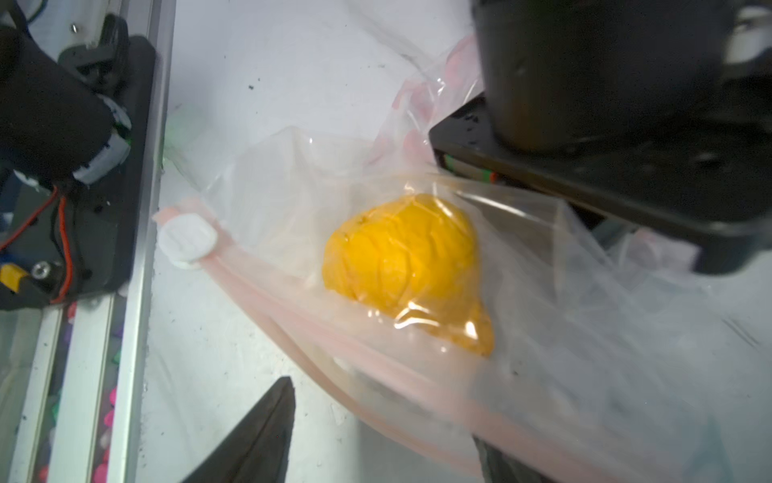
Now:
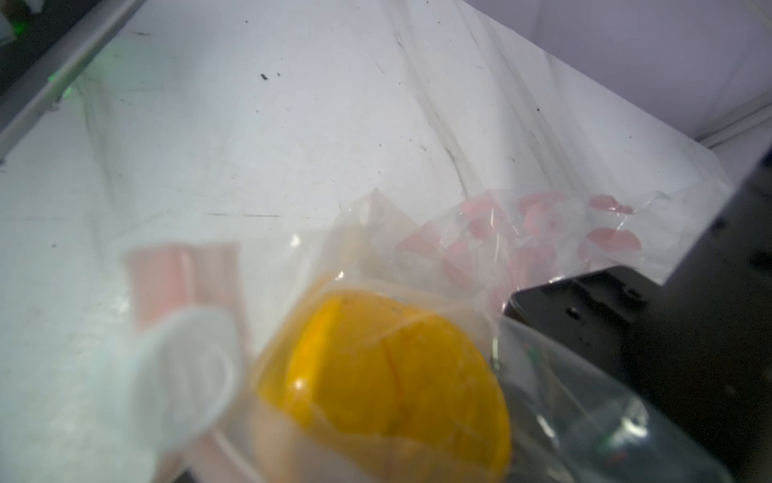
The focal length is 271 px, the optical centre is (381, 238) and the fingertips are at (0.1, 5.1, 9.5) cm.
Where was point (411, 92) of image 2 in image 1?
[359, 27]
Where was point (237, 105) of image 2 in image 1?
[244, 115]
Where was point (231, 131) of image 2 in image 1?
[247, 133]
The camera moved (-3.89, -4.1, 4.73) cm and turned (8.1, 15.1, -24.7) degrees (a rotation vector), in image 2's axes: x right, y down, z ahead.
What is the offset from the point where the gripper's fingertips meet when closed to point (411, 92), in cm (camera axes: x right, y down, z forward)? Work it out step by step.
Match in image 1: (359, 27)
Lens distortion: small, but non-square pixels can throw off triangulation
Depth by eye ≈ 20.3 cm
Right of the camera ≈ 2.3 cm
Down from the camera ≈ -10.2 cm
From the fingertips = (right, down, depth) − fingertips = (2.3, -10.2, 20.3) − (0.1, 5.1, 9.5) = (2.2, -15.3, 10.8) cm
Between the fingers? no
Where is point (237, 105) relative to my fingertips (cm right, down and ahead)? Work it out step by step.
Match in image 1: (244, 115)
Lens distortion: small
With the camera's turn undone = (244, 115) rotated by (-8.1, -15.1, 24.7) degrees = (222, 79)
Shift in y = 79 − 105 = -26 px
Pixels from centre = 79 − 238 = -159 px
Depth = (focal length × move down − pixels from centre × move ahead) / shift = (271 × (-4.1) − (-159) × 4.73) / (-26) = (-1111.1 − (-752.07)) / (-26) = -359.03 / (-26) = 13.8 cm
Right of the camera ≈ -7.3 cm
Down from the camera ≈ -6.3 cm
From the fingertips = (right, down, depth) − fingertips = (-7.3, -6.3, 13.8) − (0.1, 5.1, 9.5) = (-7.4, -11.4, 4.3) cm
Between the fingers? no
